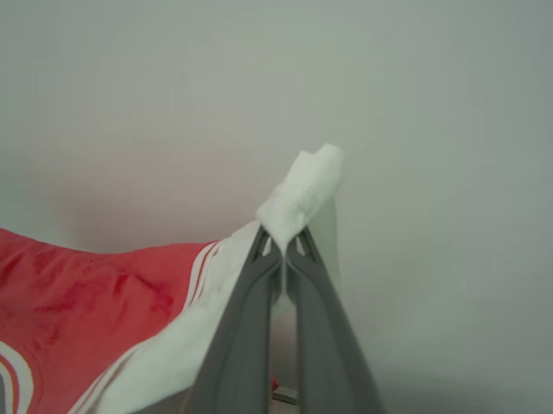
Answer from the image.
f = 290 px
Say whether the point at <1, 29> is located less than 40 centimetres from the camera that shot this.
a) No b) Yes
b) Yes
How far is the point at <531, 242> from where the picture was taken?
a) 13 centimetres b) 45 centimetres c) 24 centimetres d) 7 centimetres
c) 24 centimetres
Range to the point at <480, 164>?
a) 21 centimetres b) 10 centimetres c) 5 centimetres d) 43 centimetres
a) 21 centimetres
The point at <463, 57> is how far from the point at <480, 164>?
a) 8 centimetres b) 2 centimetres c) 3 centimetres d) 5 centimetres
a) 8 centimetres
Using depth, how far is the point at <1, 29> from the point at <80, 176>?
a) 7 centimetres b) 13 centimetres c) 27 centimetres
b) 13 centimetres
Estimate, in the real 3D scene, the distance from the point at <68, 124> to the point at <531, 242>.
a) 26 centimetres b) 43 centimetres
b) 43 centimetres
